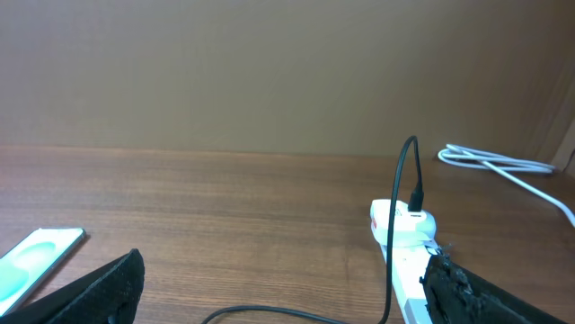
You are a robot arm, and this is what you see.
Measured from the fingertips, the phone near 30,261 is 0.385 metres away.
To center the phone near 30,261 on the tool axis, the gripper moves 0.293 metres left and 0.171 metres down.
